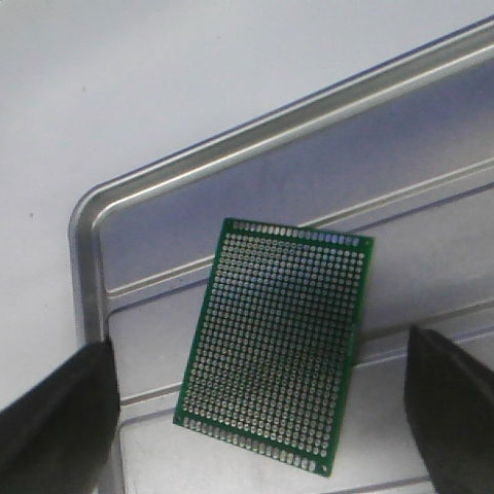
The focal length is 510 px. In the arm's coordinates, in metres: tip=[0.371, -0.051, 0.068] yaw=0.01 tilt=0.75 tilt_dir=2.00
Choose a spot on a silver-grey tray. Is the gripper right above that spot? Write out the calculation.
Silver-grey tray: at (443, 153)
Spot straight below the gripper: (331, 381)
Gap right in the picture ≈ 0.046 m
Gap up in the picture ≈ 0.078 m
Picture right, in the arm's axes = (cos(yaw), sin(yaw)) = (cos(0.01), sin(0.01)) = (1.000, 0.010)
Picture up, in the arm's axes = (-sin(yaw), cos(yaw)) = (-0.010, 1.000)
Move = gap right × picture right + gap up × picture up = 0.046 × (1.000, 0.010) + 0.078 × (-0.010, 1.000) = (0.045, 0.078) m
Target = tip + move = (0.371, -0.051) + (0.045, 0.078) = (0.416, 0.027) m
Length of the move = √(0.045² + 0.078²) = 0.090 m
Lined up (within 0.02 m)? 0.090 ≥ 0.02, so no
